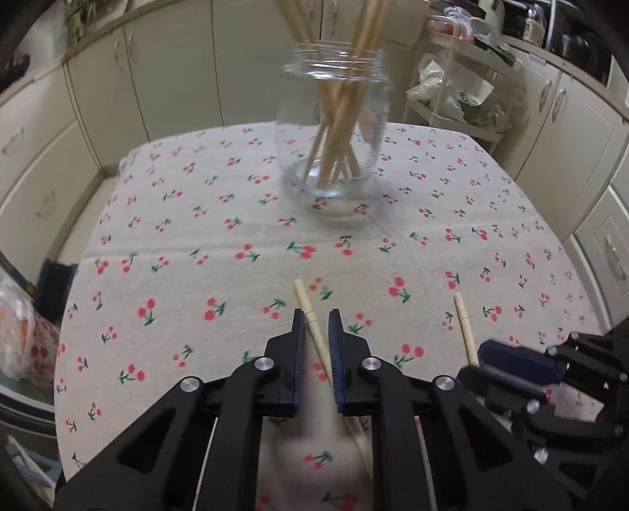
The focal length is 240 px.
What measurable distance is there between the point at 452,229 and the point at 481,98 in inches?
26.31

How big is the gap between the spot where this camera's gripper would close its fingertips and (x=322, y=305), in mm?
11

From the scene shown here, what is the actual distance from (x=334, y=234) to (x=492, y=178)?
9.66 inches

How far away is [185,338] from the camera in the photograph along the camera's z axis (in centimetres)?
11.8

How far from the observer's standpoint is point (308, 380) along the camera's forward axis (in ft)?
0.37

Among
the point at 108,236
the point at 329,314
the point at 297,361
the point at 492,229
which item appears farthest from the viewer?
the point at 492,229

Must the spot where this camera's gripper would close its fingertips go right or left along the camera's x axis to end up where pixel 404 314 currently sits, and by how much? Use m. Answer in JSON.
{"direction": "right", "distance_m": 0.056}

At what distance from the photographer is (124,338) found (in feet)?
0.36

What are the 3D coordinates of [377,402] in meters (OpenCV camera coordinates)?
(0.021, 0.046, 0.065)

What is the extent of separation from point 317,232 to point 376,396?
0.403ft

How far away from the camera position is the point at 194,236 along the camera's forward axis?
16.2 cm

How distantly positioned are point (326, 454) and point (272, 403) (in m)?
0.06

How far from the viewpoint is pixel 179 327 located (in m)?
0.12

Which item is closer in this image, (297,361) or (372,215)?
(297,361)

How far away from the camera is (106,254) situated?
0.14 m

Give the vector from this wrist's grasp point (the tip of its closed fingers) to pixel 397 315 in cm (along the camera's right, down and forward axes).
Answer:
(5.1, 0.1, 0.5)

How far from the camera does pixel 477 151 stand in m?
0.28

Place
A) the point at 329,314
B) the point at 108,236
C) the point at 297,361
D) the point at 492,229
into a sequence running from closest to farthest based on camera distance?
the point at 297,361, the point at 329,314, the point at 108,236, the point at 492,229

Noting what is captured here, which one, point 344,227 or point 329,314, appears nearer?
point 329,314

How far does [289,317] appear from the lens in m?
0.13

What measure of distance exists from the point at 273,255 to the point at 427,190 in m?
0.16

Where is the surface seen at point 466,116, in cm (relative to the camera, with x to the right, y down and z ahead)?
(51.3, -46.3, 59.0)

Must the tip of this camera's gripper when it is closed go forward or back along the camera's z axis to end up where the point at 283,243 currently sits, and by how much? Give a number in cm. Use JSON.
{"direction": "forward", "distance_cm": 3.3}

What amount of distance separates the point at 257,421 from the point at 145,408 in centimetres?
8.9

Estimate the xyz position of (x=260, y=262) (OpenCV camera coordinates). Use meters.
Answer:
(-0.033, 0.004, 0.153)

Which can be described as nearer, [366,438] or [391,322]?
[366,438]

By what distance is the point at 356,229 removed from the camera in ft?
0.57
